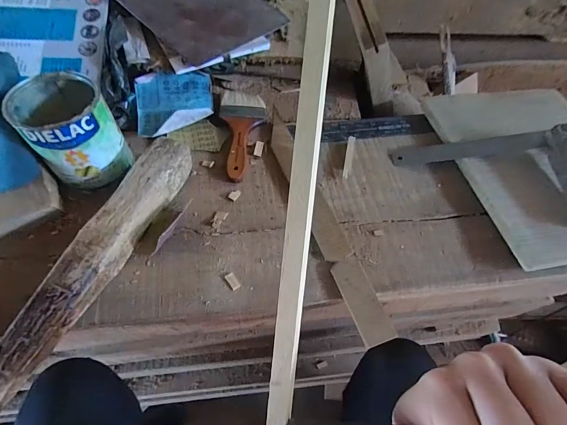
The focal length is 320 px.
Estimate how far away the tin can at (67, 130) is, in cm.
40.2
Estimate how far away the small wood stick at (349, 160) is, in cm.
48.3
